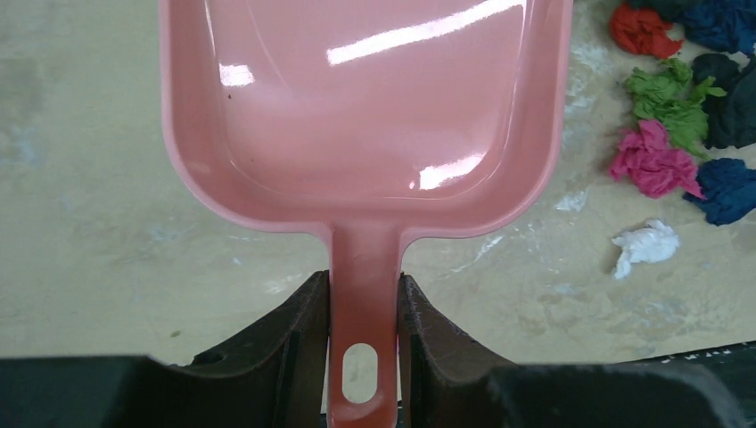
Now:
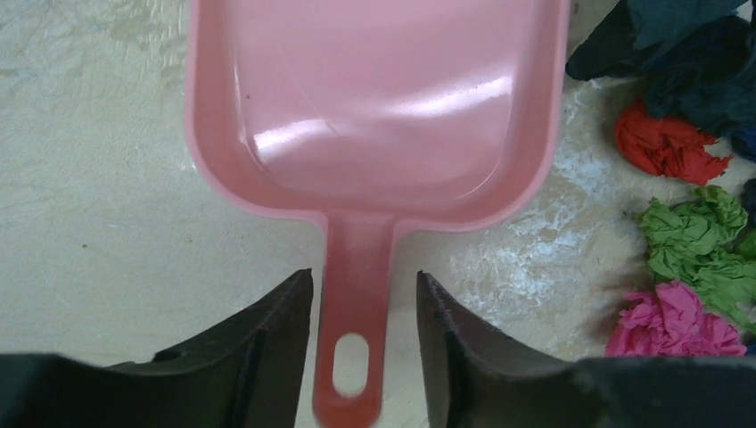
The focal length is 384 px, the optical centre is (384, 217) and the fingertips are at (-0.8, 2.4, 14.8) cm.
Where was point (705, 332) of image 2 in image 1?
[671, 157]
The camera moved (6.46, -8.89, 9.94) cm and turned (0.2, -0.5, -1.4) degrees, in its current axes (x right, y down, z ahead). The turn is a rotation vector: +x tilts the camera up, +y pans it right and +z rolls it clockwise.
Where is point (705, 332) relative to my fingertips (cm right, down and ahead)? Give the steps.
Match in image 1: (671, 157)
Lens distortion: small
With the camera's turn undone = (671, 157) rotated by (-0.2, 0.5, 1.4) degrees = (677, 165)
Shift in y = 165 − 332 = -167 px
Pixels from centre = 165 − 217 = -52 px
Depth = (focal length × move down − pixels from centre × move ahead) ÷ shift = (384 × (-8.89) − (-52) × 9.94) ÷ (-167) = (-3413.76 − (-516.88)) ÷ (-167) = -2896.88 ÷ (-167) = 17.3 cm
Right of the camera ≈ 14.7 cm
Down from the camera ≈ 5.2 cm
Offset = (right, down, depth) − fingertips = (14.7, 5.2, 17.3) − (-0.8, 2.4, 14.8) = (15.5, 2.8, 2.5) cm
Between the fingers? no
